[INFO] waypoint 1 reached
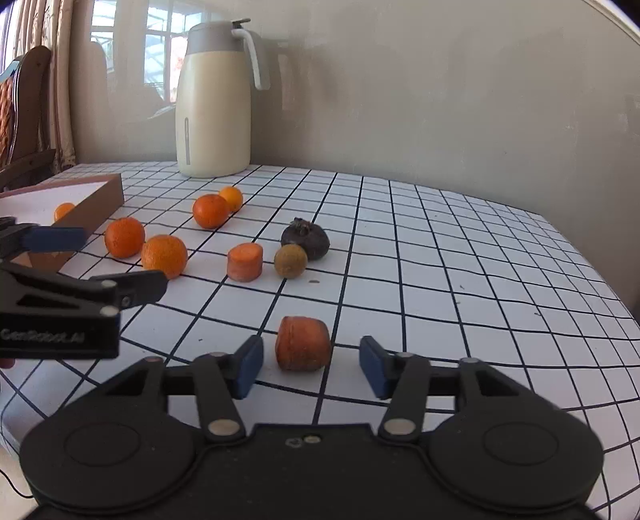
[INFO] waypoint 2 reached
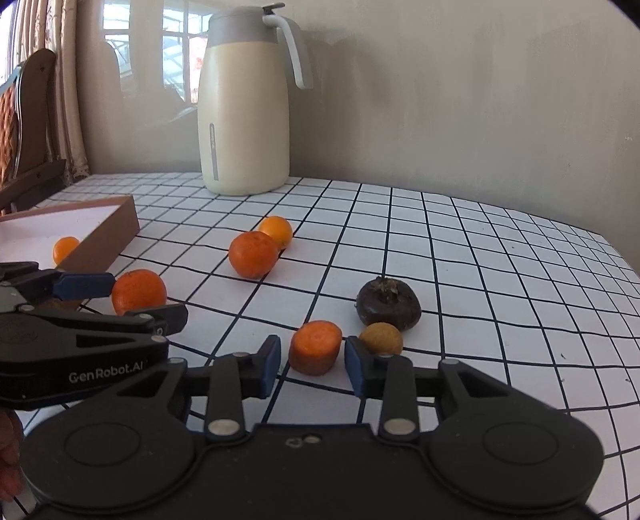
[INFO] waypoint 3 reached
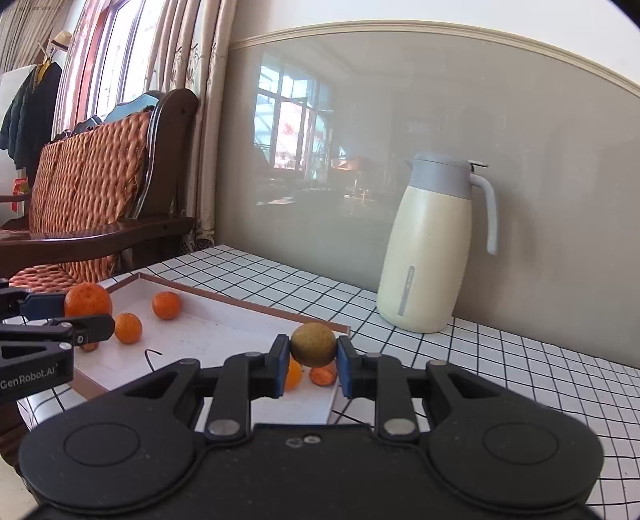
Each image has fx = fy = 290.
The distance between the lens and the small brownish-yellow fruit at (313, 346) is 13 cm.
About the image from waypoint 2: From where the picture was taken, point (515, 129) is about 36 cm away.
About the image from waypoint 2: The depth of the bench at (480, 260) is 27 cm.
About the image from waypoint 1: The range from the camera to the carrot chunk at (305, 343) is 15 cm.
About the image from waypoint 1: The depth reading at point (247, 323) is 20 cm.
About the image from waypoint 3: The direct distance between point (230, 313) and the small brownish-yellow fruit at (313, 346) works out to 28 cm.
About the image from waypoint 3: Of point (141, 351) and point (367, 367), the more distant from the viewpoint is point (141, 351).
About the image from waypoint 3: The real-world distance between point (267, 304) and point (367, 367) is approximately 40 cm.
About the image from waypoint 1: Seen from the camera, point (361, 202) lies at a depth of 40 cm.
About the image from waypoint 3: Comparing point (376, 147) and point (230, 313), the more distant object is point (376, 147).
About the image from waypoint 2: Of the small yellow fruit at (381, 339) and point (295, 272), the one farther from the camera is point (295, 272).
